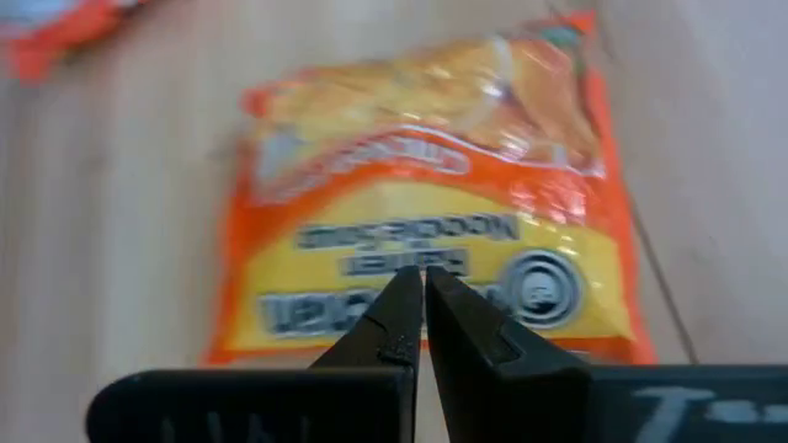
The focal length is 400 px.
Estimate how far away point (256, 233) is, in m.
0.127
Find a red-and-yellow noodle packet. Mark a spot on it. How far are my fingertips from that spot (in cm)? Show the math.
Where the fingertips would meet: at (430, 291), depth ≈ 10.9 cm
Red-and-yellow noodle packet: at (431, 158), depth ≈ 12.0 cm
Forward = object depth − fingertip depth = 12.0 − 10.9 = 1.1 cm
Right of the fingertips ≈ 0.2 cm
Down from the fingertips ≈ -3.8 cm
Total distance = √(forward² + right² + down²) = √(1.1² + 0.2² + (-3.8)²) = 4.0 cm
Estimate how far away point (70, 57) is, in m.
0.234
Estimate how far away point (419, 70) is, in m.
0.130
